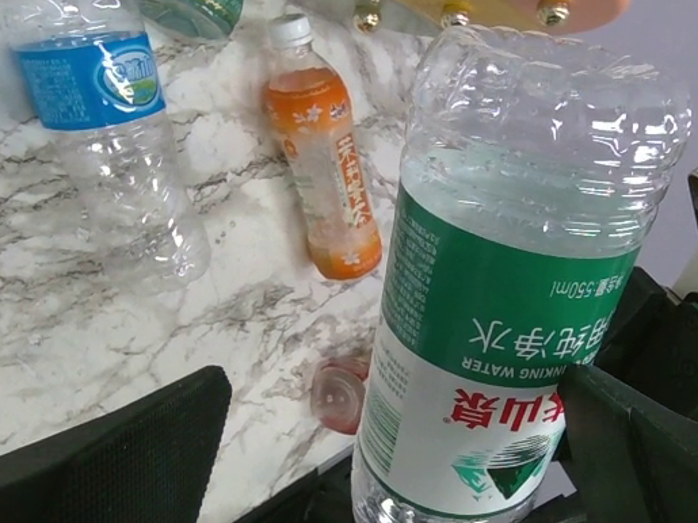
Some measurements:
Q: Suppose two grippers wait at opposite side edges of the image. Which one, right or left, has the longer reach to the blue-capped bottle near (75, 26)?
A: Right.
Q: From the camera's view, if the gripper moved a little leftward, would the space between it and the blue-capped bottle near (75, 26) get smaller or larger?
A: Smaller.
